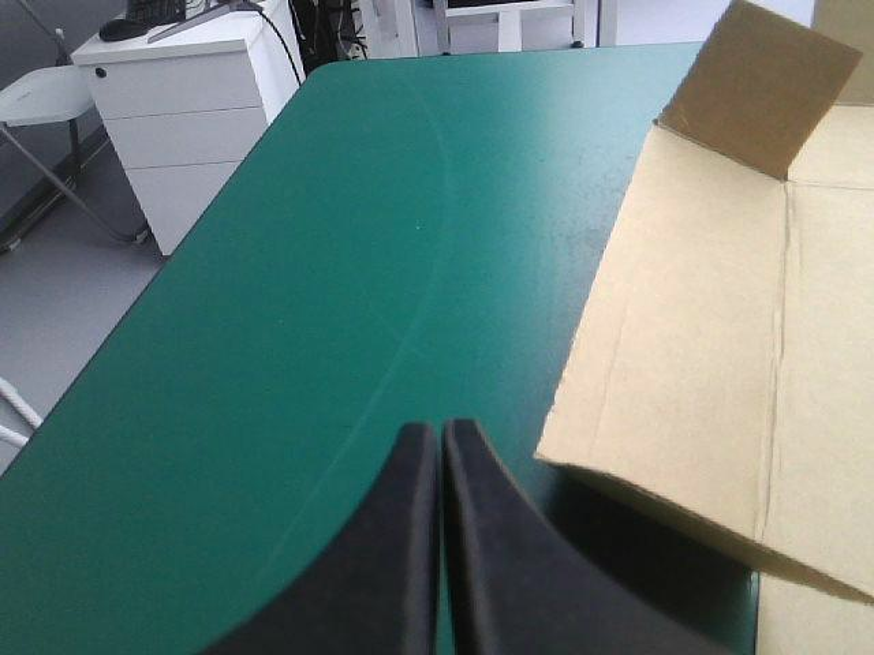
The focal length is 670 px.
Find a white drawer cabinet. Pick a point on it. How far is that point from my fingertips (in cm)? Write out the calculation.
Where the fingertips would meet: at (440, 471), depth ≈ 12.0 cm
White drawer cabinet: at (193, 111), depth ≈ 171.6 cm
Forward = object depth - fingertip depth = 171.6 - 12.0 = 159.6 cm
Right of the fingertips ≈ -60.3 cm
Down from the fingertips ≈ -49.4 cm
Straight-line distance = sqrt(forward^2 + right^2 + down^2) = sqrt(159.6^2 + (-60.3)^2 + (-49.4)^2) = 177.6 cm
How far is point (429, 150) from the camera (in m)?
0.574
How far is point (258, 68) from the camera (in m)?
1.666
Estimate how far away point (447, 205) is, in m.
0.504
